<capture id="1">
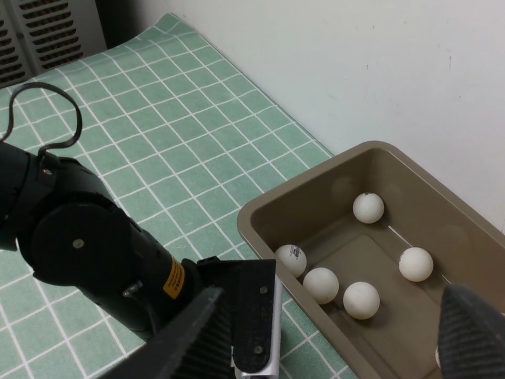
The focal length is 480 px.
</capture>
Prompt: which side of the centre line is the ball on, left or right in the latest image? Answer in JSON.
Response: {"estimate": "right"}

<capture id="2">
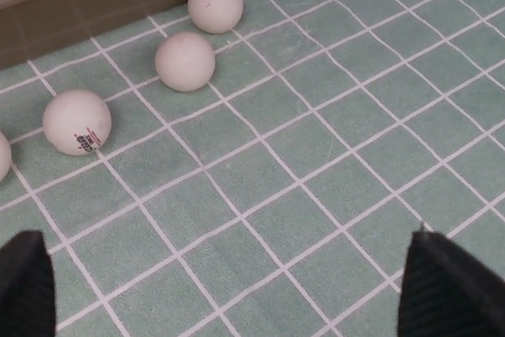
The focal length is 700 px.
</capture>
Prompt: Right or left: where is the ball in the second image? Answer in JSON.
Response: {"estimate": "left"}

